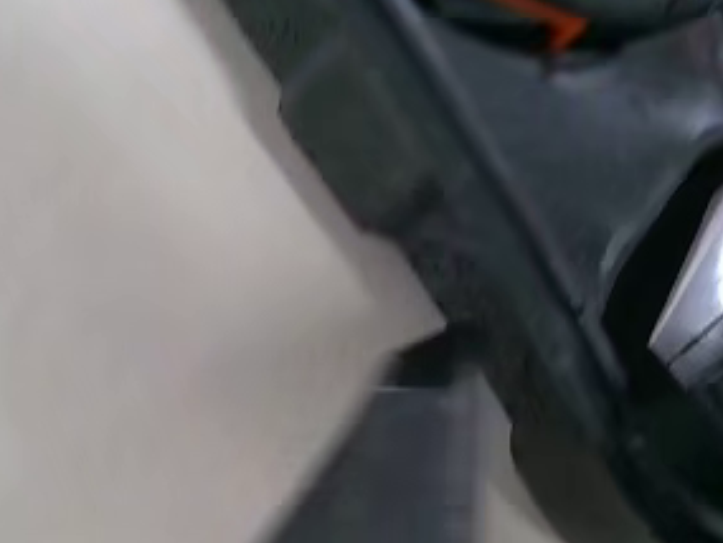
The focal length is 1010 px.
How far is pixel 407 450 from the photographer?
3.04 inches

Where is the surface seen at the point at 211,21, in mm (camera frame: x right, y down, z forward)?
(-16, -27, 114)

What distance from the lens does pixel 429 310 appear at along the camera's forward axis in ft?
0.38

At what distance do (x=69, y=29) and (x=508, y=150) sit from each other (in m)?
0.05

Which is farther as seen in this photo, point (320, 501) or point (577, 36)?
point (577, 36)

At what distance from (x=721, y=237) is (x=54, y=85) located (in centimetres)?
6.9

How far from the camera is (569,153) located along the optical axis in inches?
3.69

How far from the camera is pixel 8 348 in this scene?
100mm

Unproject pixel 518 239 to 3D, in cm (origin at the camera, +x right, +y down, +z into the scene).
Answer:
(1.4, -0.3, 8.5)

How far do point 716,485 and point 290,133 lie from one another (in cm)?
5.7

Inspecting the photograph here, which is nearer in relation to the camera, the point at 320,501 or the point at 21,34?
the point at 320,501

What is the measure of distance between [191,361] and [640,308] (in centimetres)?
4.5

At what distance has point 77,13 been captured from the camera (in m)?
0.11

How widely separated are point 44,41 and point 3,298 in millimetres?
27

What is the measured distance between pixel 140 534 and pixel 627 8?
0.07m

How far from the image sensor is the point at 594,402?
8.6 cm

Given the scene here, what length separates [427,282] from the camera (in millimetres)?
97

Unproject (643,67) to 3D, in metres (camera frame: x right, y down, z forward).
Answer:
(0.029, -0.021, 0.100)

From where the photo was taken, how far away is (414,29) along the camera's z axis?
85mm

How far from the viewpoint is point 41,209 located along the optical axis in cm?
10.3

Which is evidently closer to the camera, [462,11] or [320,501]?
[320,501]
